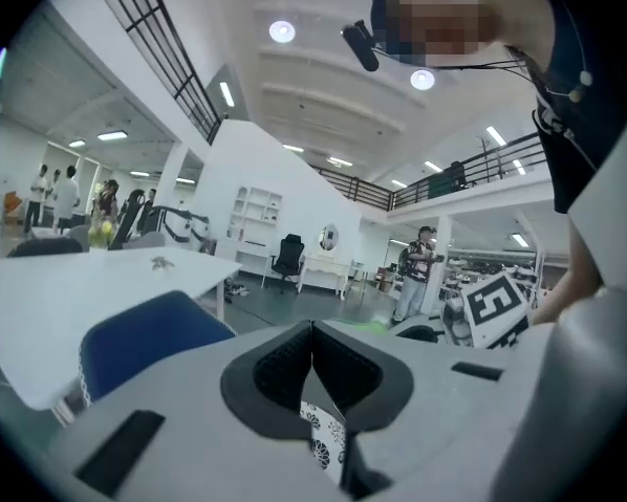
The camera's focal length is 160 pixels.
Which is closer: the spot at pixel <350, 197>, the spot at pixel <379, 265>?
spot at pixel <350, 197>
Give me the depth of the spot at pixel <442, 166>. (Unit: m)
5.17
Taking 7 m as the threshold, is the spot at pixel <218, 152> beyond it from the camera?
No.
